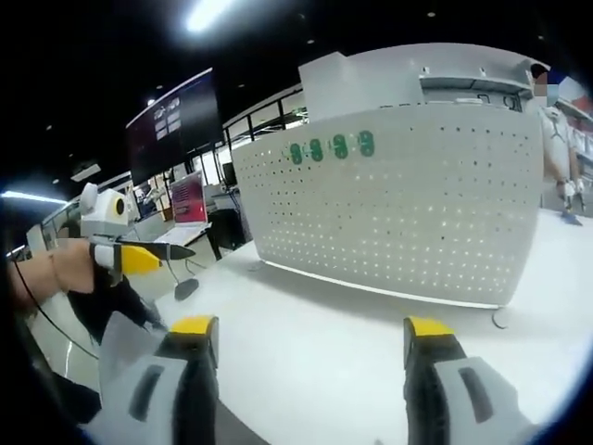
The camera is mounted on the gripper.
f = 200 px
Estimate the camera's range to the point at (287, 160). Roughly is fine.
41 cm.
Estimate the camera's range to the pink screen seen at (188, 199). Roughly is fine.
81 cm.
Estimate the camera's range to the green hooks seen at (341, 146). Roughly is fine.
33 cm.
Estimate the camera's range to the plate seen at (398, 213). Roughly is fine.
32 cm.
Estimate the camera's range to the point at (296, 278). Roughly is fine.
53 cm.
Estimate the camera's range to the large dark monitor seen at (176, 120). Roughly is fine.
59 cm.
